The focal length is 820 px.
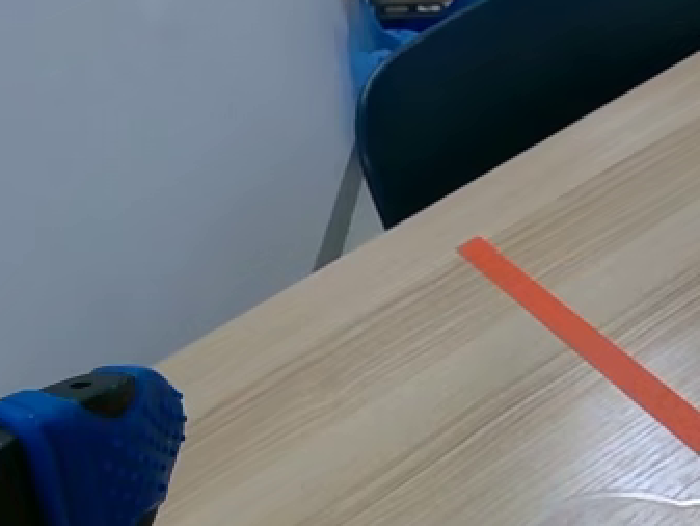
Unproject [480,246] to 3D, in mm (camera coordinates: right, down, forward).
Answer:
(94, -11, 587)

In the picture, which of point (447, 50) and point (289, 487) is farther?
point (447, 50)

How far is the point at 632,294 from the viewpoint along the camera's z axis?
498 mm

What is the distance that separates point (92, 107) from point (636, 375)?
900 millimetres

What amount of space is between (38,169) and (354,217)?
1100mm

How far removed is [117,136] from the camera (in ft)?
3.893

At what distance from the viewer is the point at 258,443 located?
0.506 meters

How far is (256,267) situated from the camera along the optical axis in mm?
1514

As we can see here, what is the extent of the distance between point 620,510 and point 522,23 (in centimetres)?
50.9

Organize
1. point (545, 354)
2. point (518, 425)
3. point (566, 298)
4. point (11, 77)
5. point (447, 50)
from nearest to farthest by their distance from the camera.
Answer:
1. point (518, 425)
2. point (545, 354)
3. point (566, 298)
4. point (447, 50)
5. point (11, 77)

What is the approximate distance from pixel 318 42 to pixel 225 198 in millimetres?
661

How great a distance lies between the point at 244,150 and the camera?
153.6 cm

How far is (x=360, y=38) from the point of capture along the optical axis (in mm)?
2264

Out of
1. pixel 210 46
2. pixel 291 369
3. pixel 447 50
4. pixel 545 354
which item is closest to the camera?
pixel 545 354

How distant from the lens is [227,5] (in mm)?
1549

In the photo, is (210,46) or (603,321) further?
(210,46)

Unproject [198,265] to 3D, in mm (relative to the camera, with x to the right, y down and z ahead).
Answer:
(-236, 7, 1332)

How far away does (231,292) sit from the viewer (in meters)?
1.418

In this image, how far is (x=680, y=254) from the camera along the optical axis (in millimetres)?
511

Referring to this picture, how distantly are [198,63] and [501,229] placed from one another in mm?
947

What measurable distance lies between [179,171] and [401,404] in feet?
2.978

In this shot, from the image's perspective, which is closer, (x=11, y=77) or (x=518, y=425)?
(x=518, y=425)

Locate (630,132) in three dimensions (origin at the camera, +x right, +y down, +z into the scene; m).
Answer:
(0.221, -0.103, 0.640)
